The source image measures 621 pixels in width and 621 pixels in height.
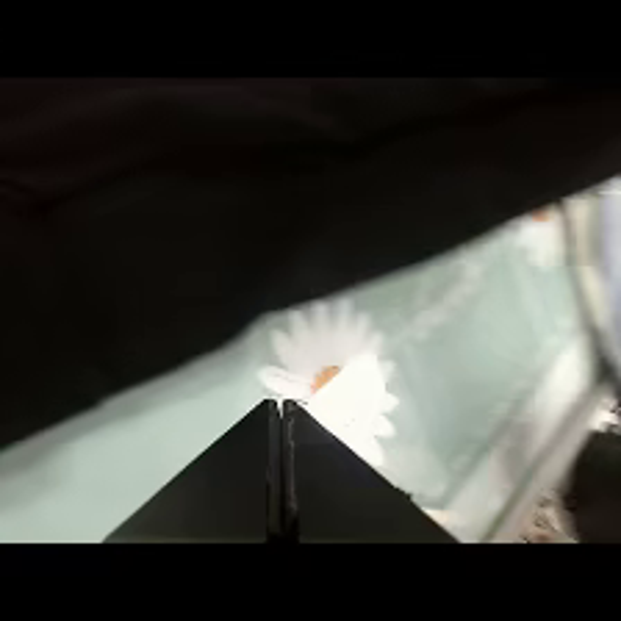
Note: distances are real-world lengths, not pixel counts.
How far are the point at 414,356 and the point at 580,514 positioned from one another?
0.853 ft

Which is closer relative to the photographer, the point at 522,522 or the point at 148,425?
the point at 148,425

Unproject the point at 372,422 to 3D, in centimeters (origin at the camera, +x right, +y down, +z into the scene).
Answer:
(5.4, 6.5, 42.6)

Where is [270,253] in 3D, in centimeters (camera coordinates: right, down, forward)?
(-1.0, -3.6, 35.0)

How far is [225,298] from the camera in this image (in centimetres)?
33.4

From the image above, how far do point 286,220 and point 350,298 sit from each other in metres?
0.08

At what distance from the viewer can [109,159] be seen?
0.29 meters

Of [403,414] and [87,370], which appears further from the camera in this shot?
[403,414]

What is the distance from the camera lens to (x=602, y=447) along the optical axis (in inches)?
24.56

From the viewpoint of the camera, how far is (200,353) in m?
0.34

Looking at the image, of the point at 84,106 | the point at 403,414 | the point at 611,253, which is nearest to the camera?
the point at 84,106

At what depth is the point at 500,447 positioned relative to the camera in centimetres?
53.6

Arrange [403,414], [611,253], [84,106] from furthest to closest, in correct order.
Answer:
[611,253] → [403,414] → [84,106]

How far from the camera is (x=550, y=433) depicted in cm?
59.7

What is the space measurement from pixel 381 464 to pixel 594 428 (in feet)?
1.09

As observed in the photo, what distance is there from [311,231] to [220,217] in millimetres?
61

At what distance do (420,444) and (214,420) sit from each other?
0.582 feet

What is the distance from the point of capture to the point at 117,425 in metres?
0.30

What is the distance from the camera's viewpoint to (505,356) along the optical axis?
54.3 centimetres

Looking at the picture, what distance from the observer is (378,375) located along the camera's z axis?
1.416 ft

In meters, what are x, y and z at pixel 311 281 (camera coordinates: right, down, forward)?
(0.013, -0.023, 0.374)

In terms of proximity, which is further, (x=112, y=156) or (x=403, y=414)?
(x=403, y=414)

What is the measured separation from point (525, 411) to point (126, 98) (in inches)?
16.65
